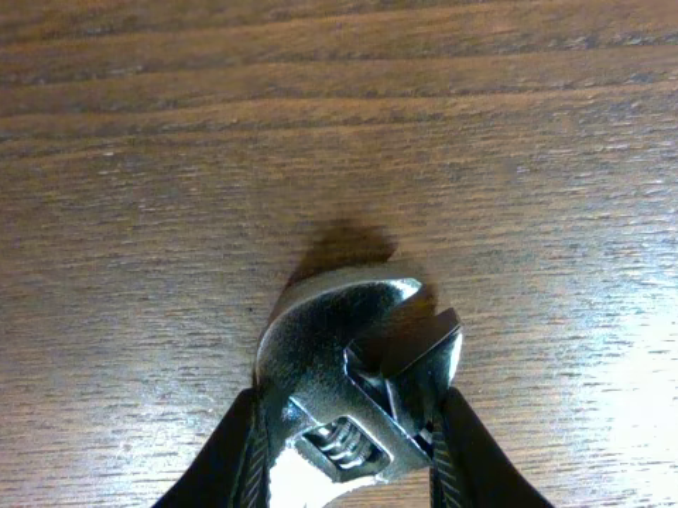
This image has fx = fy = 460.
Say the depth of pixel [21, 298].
97 millimeters
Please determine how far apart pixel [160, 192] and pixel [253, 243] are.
20 millimeters
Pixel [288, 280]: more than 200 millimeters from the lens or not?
No
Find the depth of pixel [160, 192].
87 millimeters
